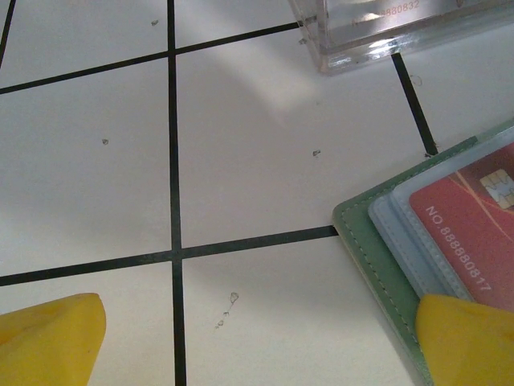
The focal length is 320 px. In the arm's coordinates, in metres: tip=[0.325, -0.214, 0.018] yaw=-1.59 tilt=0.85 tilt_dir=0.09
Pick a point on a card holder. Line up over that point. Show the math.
Card holder: pixel (376, 256)
Going straight down, the gripper lands at: (265, 312)
Error right in the image ≈ 0.038 m
Error up in the image ≈ 0.018 m
Image right, in the arm's axes = (cos(yaw), sin(yaw)) = (cos(-1.59), sin(-1.59)) = (-0.019, -1.000)
Image up, in the arm's axes = (-sin(yaw), cos(yaw)) = (1.000, -0.019)
Move = error right × image right + error up × image up = 0.038 × (-0.019, -1.000) + 0.018 × (1.000, -0.019) = (0.017, -0.038) m
Target = tip + move = (0.325, -0.214) + (0.017, -0.038) = (0.342, -0.252) m
Distance to move = √(0.017² + (-0.038)²) = 0.042 m
Lined up to begin with (within 0.02 m)? 0.042 ≥ 0.02, so no
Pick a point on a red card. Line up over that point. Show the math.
Red card: pixel (474, 229)
Going straight down, the gripper lands at: (265, 312)
Error right in the image ≈ 0.065 m
Error up in the image ≈ 0.022 m
Image right, in the arm's axes = (cos(yaw), sin(yaw)) = (cos(-1.59), sin(-1.59)) = (-0.019, -1.000)
Image up, in the arm's axes = (-sin(yaw), cos(yaw)) = (1.000, -0.019)
Move = error right × image right + error up × image up = 0.065 × (-0.019, -1.000) + 0.022 × (1.000, -0.019) = (0.021, -0.065) m
Target = tip + move = (0.325, -0.214) + (0.021, -0.065) = (0.346, -0.279) m
Distance to move = √(0.021² + (-0.065)²) = 0.068 m
Lined up to begin with (within 0.02 m)? 0.068 ≥ 0.02, so no
